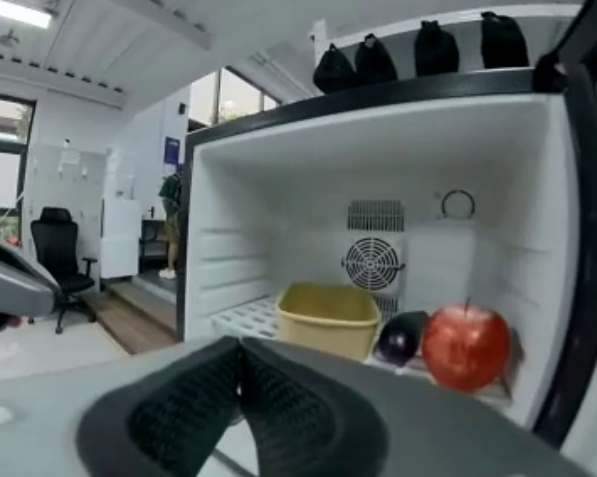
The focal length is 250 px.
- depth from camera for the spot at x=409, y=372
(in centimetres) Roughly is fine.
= 24
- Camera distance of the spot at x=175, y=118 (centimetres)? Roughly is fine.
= 380
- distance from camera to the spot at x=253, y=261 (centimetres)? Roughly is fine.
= 43
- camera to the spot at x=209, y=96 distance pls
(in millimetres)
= 4510
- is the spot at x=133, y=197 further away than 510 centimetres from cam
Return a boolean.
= false
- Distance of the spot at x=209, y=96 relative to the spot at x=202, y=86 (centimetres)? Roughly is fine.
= 25
